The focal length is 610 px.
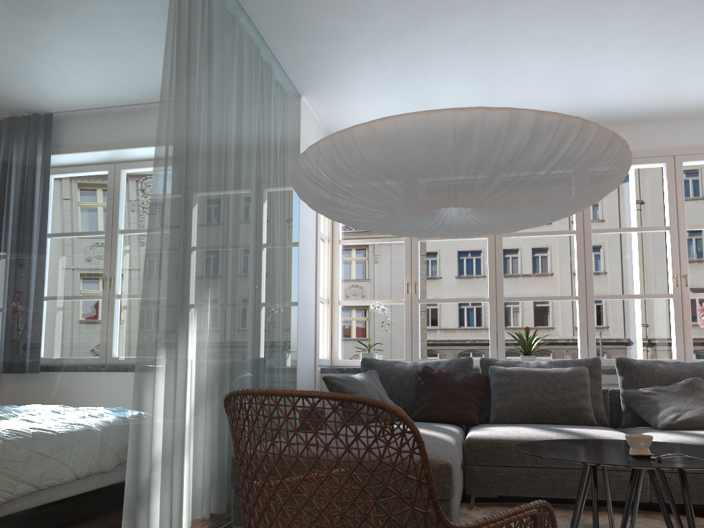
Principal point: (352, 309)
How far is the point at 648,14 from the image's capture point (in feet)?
11.3

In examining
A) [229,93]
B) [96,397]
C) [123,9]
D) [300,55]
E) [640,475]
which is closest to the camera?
[96,397]

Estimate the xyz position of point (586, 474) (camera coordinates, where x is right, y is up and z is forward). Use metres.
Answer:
(0.88, -0.62, 2.29)

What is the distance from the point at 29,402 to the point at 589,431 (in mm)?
2921

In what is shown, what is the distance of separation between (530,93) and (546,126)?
262cm

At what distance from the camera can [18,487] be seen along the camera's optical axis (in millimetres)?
1700

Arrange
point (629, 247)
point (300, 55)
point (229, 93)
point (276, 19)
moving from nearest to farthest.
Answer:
point (229, 93)
point (276, 19)
point (300, 55)
point (629, 247)

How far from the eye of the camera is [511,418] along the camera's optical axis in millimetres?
3950

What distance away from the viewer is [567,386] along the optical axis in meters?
3.98

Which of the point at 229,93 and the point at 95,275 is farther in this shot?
the point at 229,93

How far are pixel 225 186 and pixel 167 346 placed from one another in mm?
998

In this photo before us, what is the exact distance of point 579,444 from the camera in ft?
8.18

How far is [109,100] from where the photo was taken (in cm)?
215

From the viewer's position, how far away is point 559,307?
185 ft

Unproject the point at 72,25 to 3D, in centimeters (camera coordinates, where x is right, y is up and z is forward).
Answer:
(-90, 92, 196)

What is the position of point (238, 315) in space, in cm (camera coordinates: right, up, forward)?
(-61, -3, 325)

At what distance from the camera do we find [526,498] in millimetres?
3761

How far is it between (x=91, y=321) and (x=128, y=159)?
0.64 meters

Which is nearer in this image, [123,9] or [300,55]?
[123,9]

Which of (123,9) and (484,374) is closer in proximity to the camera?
(123,9)

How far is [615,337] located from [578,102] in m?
53.6

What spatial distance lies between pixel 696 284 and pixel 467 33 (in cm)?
5216

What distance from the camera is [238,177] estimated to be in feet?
10.8
